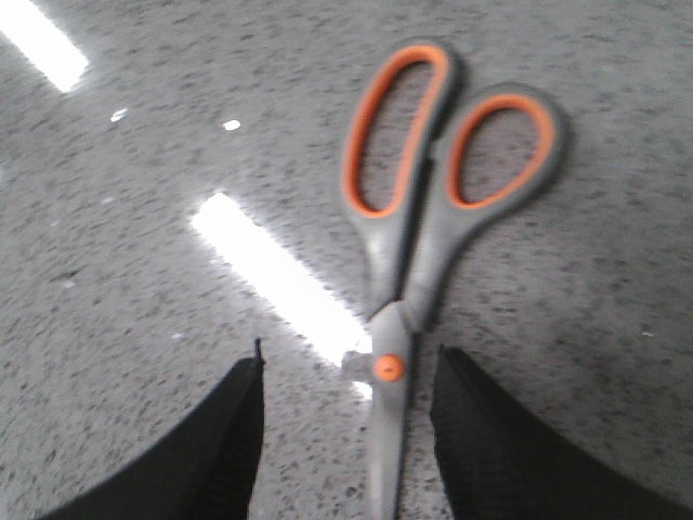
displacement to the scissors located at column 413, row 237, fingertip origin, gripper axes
2.3 cm right; 0.7 cm up; 8.3 cm forward.
